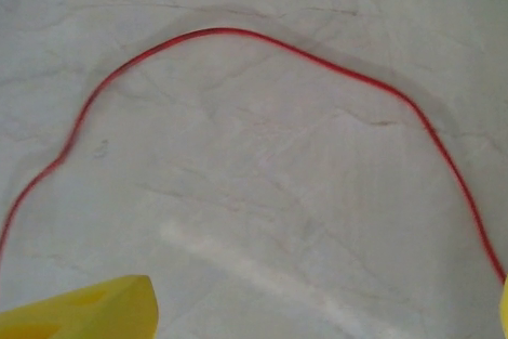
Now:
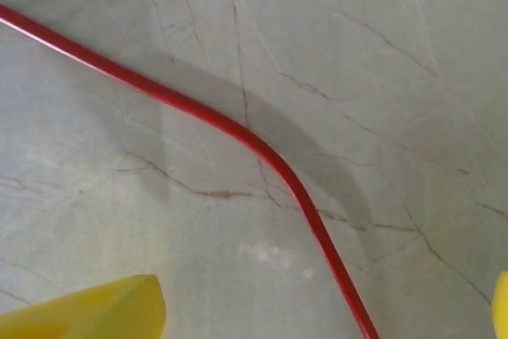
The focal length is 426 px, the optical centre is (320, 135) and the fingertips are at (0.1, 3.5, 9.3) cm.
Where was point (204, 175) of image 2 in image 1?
[373, 114]
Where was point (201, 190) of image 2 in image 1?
[372, 122]
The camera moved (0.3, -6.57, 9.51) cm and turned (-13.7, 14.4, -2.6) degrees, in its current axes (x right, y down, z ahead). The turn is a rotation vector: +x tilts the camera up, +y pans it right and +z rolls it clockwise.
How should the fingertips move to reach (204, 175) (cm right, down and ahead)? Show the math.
Match in image 1: (373, 114)
Lens distortion: small
Corrected for the turn = (373, 114) rotated by (13.7, -14.4, 2.6) degrees = (268, 8)
Shift in y = 8 − 175 = -167 px
Pixels from centre = 8 − 135 = -127 px
Depth = (focal length × move down − pixels from centre × move ahead) / shift = (426 × (-6.57) − (-127) × 9.51) / (-167) = (-2798.82 − (-1207.77)) / (-167) = -1591.05 / (-167) = 9.5 cm
Right of the camera = (x − centre x) × depth / focal length = (204 − 320) × 9.5 / 426 = -2.6 cm
Down from the camera = (y − centre y) × depth / focal length = (175 − 135) × 9.5 / 426 = 0.9 cm
From the fingertips = (right, down, depth) − fingertips = (-2.6, 0.9, 9.5) − (0.1, 3.5, 9.3) = (-2.7, -2.6, 0.2) cm
Between the fingers? no
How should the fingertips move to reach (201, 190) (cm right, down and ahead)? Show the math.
Match in image 1: (372, 122)
Lens distortion: small
Corrected for the turn = (372, 122) rotated by (13.7, -14.4, 2.6) degrees = (267, 17)
Shift in y = 17 − 190 = -173 px
Pixels from centre = 17 − 135 = -118 px
Depth = (focal length × move down − pixels from centre × move ahead) / shift = (426 × (-6.57) − (-118) × 9.51) / (-173) = (-2798.82 − (-1122.18)) / (-173) = -1676.64 / (-173) = 9.7 cm
Right of the camera = (x − centre x) × depth / focal length = (201 − 320) × 9.7 / 426 = -2.7 cm
Down from the camera = (y − centre y) × depth / focal length = (190 − 135) × 9.7 / 426 = 1.3 cm
From the fingertips = (right, down, depth) − fingertips = (-2.7, 1.3, 9.7) − (0.1, 3.5, 9.3) = (-2.8, -2.2, 0.4) cm
Between the fingers? no
